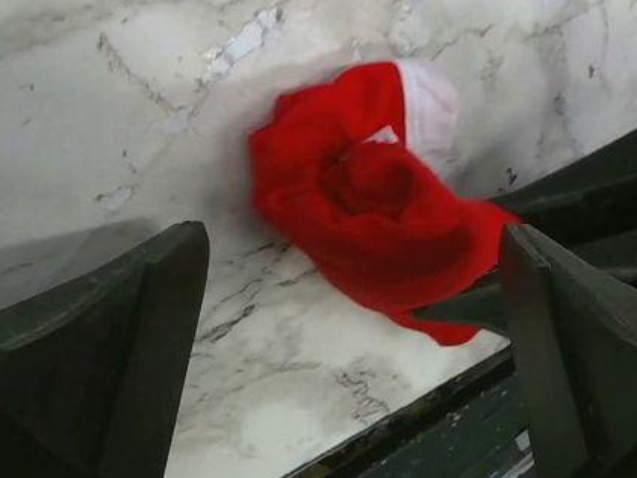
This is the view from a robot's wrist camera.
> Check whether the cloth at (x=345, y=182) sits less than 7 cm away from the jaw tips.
Yes
